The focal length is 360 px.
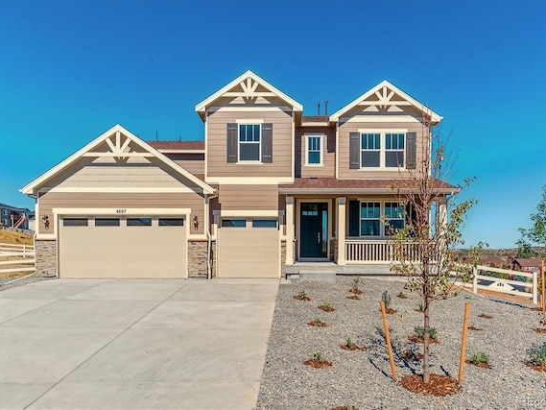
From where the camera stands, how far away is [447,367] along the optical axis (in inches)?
210

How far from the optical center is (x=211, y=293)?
34.7 feet

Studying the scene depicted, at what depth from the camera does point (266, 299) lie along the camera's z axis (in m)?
9.86

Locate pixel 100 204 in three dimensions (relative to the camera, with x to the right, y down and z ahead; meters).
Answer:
(-6.27, -0.04, 13.09)

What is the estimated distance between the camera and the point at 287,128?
13.8 m

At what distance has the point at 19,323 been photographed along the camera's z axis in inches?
302

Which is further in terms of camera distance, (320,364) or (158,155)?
(158,155)

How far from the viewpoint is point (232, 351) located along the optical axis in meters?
6.00

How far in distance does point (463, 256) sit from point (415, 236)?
2.79ft

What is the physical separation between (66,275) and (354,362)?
11.7m

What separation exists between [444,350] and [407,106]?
33.6 ft

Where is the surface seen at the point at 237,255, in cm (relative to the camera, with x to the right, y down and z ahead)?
(-131, 188, 1334)

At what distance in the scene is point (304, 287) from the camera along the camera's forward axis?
1128 cm

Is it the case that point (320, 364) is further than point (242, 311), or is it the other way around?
point (242, 311)

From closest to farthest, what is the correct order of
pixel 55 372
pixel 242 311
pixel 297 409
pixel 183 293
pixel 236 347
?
1. pixel 297 409
2. pixel 55 372
3. pixel 236 347
4. pixel 242 311
5. pixel 183 293

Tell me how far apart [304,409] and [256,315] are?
13.7 feet

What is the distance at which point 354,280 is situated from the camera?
1151cm

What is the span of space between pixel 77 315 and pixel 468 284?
39.0ft

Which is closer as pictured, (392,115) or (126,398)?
(126,398)

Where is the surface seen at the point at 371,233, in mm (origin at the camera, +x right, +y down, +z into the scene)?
(3803, 1105, 13828)

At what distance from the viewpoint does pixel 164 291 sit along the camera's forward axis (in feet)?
35.6

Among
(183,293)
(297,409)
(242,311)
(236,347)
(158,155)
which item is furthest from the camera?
(158,155)

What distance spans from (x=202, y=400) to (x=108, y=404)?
1124 mm
